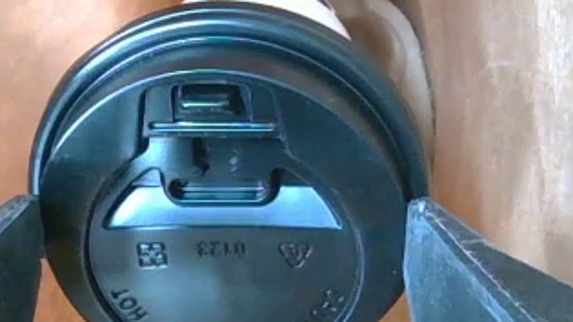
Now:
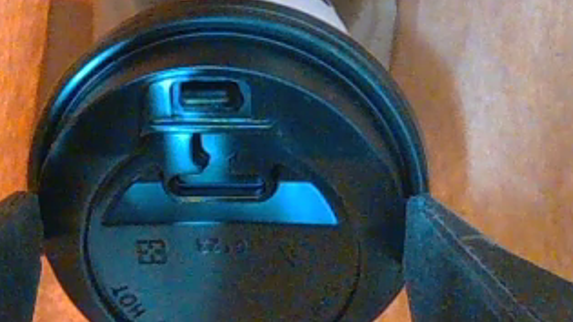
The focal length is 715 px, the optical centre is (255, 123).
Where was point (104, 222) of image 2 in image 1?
moved
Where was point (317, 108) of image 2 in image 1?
moved
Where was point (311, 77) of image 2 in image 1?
moved
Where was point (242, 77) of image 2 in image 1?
moved
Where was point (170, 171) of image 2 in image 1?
moved
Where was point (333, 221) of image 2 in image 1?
moved
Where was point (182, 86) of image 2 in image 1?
moved
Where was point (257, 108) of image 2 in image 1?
moved
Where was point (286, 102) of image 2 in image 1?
moved
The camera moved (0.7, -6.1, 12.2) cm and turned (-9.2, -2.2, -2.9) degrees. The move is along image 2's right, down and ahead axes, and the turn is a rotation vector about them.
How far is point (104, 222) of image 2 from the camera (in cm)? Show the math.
Same point in image 1: it moved, so can't triangulate
Depth by eye: about 14.2 cm
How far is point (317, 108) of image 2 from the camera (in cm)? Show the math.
Same point in image 1: it moved, so can't triangulate
Depth by eye: about 13.4 cm
